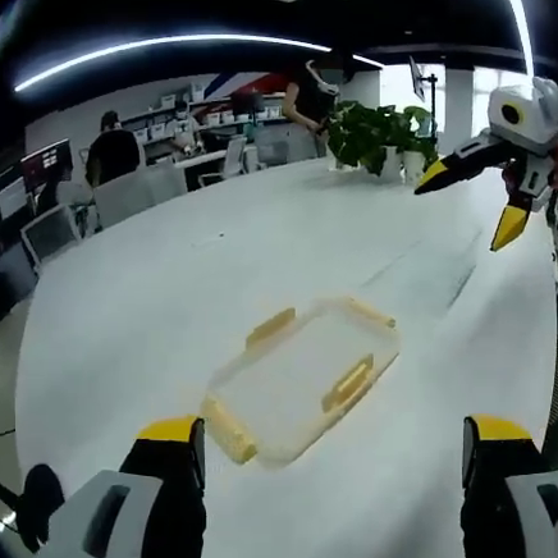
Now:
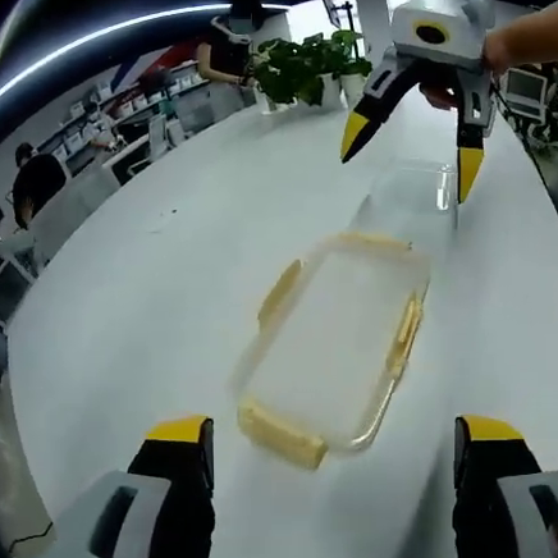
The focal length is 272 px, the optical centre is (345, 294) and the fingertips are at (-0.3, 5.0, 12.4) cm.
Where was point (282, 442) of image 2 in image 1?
[223, 432]
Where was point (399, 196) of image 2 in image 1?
[409, 277]
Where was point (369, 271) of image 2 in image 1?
[353, 335]
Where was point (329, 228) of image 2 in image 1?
[337, 288]
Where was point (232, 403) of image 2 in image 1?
[202, 395]
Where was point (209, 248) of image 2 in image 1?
[236, 276]
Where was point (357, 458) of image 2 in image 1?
[282, 468]
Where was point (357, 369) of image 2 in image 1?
[306, 403]
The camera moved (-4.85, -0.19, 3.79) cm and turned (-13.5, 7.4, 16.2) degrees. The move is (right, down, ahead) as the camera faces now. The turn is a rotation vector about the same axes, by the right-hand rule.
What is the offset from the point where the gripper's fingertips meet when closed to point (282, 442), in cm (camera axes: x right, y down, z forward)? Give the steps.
Match in image 1: (223, 432)
Lens distortion: too large to triangulate
Depth ≈ 15.2 cm
Right of the camera ≈ -4.1 cm
Down from the camera ≈ 9.5 cm
Offset = (right, down, depth) - fingertips = (-4.1, 9.5, 15.2) - (-0.3, 5.0, 12.4) = (-3.8, 4.5, 2.8) cm
Would closing now pinch that exact spot? no
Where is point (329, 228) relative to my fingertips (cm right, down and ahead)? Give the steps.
Match in image 1: (337, 288)
Lens distortion: small
With the camera's turn undone = (337, 288) rotated by (13.5, -7.4, -16.2) degrees = (290, 230)
Disparity in x = 290 - 329 = -39 px
Pixels from centre = 290 - 345 = -55 px
Depth = (focal length × move right - pixels from centre × move ahead) / disparity = (272 × (-4.85) - (-55) × 3.79) / (-39) = (-1319.2 - (-208.45)) / (-39) = -1110.75 / (-39) = 28.5 cm
Right of the camera = (x - centre x) × depth / focal length = (329 - 345) × 28.5 / 272 = -1.7 cm
Down from the camera = (y - centre y) × depth / focal length = (228 - 294) × 28.5 / 272 = -6.9 cm
Offset = (right, down, depth) - fingertips = (-1.7, -6.9, 28.5) - (-0.3, 5.0, 12.4) = (-1.4, -11.9, 16.1) cm
Would closing now pinch that exact spot? no
